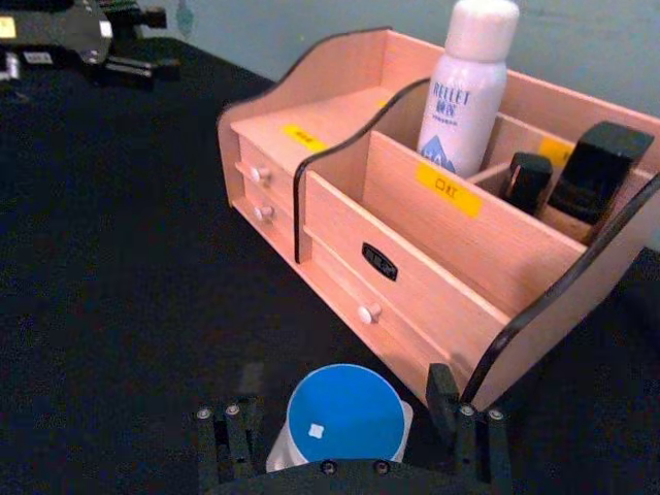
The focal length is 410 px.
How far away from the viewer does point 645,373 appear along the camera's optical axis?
26.6cm

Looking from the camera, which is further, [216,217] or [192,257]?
[216,217]

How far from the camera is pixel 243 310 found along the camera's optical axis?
0.297 m

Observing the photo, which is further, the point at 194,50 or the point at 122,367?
the point at 194,50

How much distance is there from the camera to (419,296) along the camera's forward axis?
0.727 feet

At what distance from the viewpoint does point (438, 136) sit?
10.05 inches

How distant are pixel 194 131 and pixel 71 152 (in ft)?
0.454

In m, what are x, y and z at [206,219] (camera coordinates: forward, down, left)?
(0.375, -0.026, 0.112)

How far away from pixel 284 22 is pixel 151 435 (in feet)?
1.844

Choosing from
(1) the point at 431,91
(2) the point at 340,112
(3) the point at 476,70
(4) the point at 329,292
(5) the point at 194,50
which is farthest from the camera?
(5) the point at 194,50

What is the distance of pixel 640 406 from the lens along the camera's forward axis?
249 mm

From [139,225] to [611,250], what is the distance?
0.351m

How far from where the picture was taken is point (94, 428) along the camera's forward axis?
0.229 metres

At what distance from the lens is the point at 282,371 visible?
261 millimetres

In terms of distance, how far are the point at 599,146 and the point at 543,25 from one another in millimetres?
227

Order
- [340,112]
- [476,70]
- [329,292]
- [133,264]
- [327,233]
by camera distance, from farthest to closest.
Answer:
1. [340,112]
2. [133,264]
3. [329,292]
4. [327,233]
5. [476,70]

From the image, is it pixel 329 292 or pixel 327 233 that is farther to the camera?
pixel 329 292

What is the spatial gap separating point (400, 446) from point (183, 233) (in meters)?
0.262

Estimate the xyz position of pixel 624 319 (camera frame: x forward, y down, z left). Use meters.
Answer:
(0.299, 0.053, -0.221)

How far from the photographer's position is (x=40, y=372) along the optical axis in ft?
0.828

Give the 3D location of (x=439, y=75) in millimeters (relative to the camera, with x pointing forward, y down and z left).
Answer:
(239, -102, -66)

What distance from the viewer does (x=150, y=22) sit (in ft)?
1.284

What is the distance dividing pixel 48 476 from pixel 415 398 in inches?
8.06
